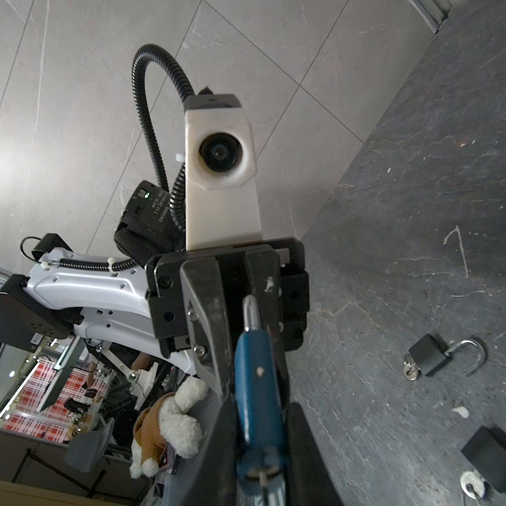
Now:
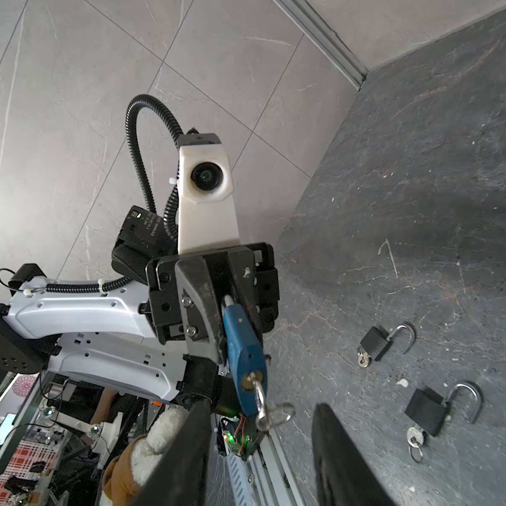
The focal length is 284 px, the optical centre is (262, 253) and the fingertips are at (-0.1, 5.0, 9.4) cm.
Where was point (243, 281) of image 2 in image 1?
[263, 297]
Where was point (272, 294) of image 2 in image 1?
[301, 303]
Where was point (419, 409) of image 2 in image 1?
[481, 452]
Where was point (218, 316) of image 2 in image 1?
[229, 355]
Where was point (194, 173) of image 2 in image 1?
[204, 148]
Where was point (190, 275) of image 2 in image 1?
[197, 284]
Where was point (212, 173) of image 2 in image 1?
[227, 149]
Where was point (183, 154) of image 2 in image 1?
[189, 122]
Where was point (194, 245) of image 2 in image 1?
[204, 239]
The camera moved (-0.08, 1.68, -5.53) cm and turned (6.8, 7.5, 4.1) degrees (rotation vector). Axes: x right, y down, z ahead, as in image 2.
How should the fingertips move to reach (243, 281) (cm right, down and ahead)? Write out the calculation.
In image 1: (263, 297)
Lens distortion: small
Without the rotation = (263, 297) rotated by (-6.8, -7.5, -4.1) degrees = (230, 334)
Disparity in y = 334 − 281 = 53 px
Pixels from centre = 334 − 253 = 81 px
Depth = (focal length × move down − pixels from centre × move ahead) ÷ disparity = (284 × 1.68 − 81 × (-5.53)) ÷ 53 = (477.12 − (-447.93)) ÷ 53 = 925.05 ÷ 53 = 17.5 cm
Right of the camera = (x − centre x) × depth ÷ focal length = (243 − 262) × 17.5 ÷ 284 = -1.2 cm
Down from the camera = (y − centre y) × depth ÷ focal length = (281 − 253) × 17.5 ÷ 284 = 1.7 cm
From the fingertips = (right, down, depth) − fingertips = (-1.2, 1.7, 17.5) − (-0.1, 5.0, 9.4) = (-1.1, -3.3, 8.1) cm
Would closing now pinch that exact spot? no
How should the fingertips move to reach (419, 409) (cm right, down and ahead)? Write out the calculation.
In image 1: (481, 452)
Lens distortion: small
Without the rotation = (481, 452) rotated by (-6.8, -7.5, -4.1) degrees = (457, 469)
Disparity in y = 469 − 409 = 60 px
Pixels from centre = 469 − 253 = 216 px
Depth = (focal length × move down − pixels from centre × move ahead) ÷ disparity = (284 × 1.68 − 216 × (-5.53)) ÷ 60 = (477.12 − (-1194.48)) ÷ 60 = 1671.6 ÷ 60 = 27.9 cm
Right of the camera ≈ 15.6 cm
Down from the camera ≈ 14.5 cm
From the fingertips = (right, down, depth) − fingertips = (15.6, 14.5, 27.9) − (-0.1, 5.0, 9.4) = (15.7, 9.5, 18.5) cm
Would closing now pinch that exact spot? no
